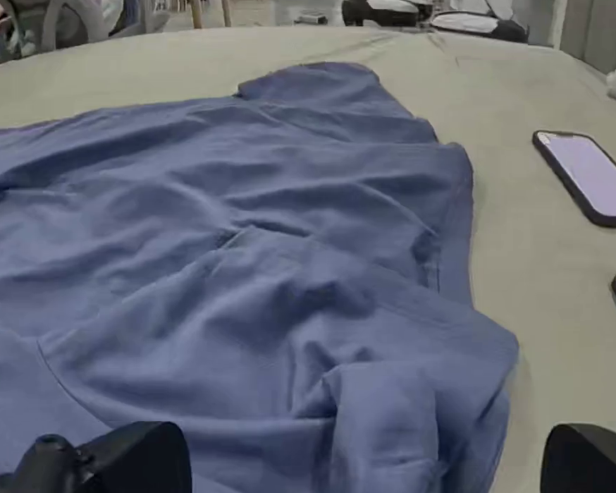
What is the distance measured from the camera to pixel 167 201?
274 millimetres

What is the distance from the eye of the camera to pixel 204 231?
24.8 centimetres

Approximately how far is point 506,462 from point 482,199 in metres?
0.20

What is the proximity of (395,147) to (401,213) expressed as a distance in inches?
3.57

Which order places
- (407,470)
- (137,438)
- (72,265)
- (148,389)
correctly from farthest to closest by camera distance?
1. (72,265)
2. (148,389)
3. (407,470)
4. (137,438)

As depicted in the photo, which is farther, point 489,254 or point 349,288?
point 489,254

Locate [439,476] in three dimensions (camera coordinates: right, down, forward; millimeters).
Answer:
(45, 84, 124)

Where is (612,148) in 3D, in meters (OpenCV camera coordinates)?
(0.349, -0.116, 0.364)

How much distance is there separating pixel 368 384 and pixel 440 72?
566 mm

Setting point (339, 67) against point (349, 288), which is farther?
point (339, 67)

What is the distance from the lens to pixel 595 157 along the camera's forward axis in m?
0.33

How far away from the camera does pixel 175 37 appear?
90.4 cm

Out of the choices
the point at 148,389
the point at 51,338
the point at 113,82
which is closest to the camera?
the point at 148,389

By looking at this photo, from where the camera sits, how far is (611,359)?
164mm

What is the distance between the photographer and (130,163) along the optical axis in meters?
0.34

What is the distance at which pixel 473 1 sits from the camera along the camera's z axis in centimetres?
278.5

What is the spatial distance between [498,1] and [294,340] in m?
3.13

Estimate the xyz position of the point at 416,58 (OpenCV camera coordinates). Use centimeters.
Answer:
(18.5, -33.7, 64.6)

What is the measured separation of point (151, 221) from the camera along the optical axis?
0.861 ft

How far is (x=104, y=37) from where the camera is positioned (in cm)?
118.1

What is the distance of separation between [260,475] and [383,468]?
0.05 metres

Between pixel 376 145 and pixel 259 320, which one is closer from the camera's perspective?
pixel 259 320

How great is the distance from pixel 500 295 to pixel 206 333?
159mm
